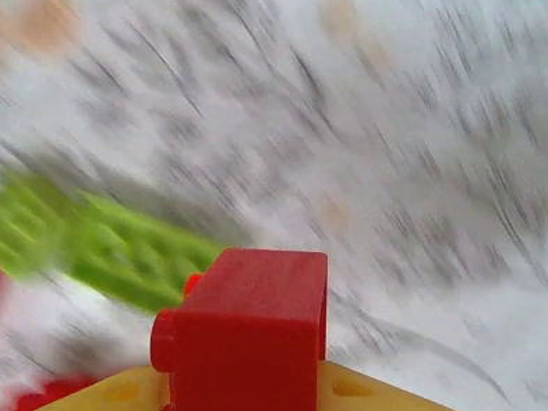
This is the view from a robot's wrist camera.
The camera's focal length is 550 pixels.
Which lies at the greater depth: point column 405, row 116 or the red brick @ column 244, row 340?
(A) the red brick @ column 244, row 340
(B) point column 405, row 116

B

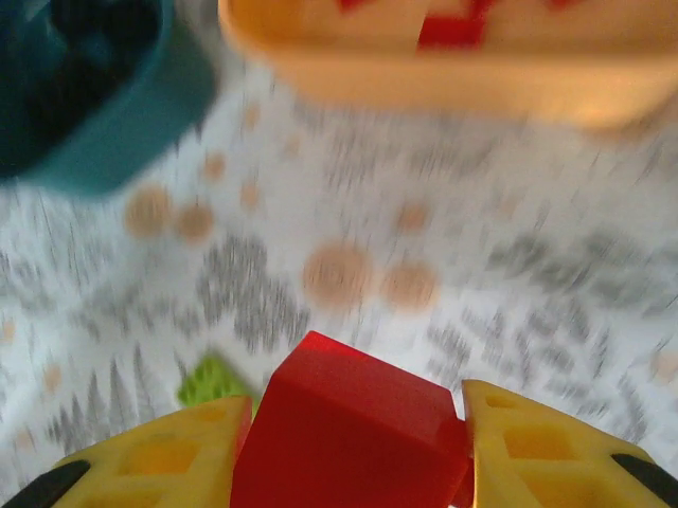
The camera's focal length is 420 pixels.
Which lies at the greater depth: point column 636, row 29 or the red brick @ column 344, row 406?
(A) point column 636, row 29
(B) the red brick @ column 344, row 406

A

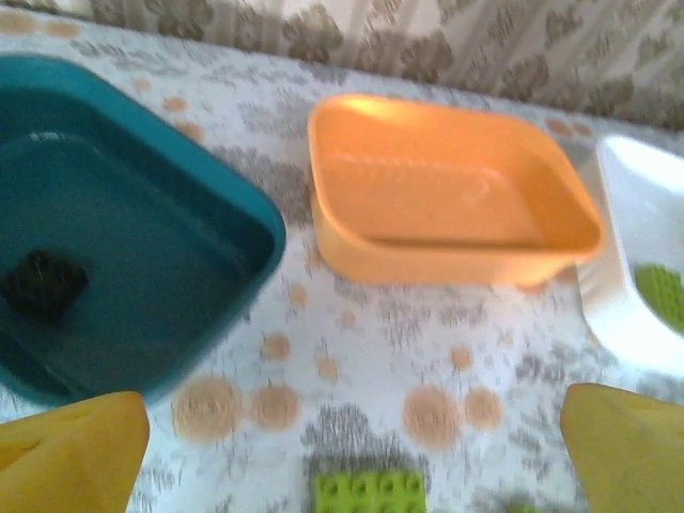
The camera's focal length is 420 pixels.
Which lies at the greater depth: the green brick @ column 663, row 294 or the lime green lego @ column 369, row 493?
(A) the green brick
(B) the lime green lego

A

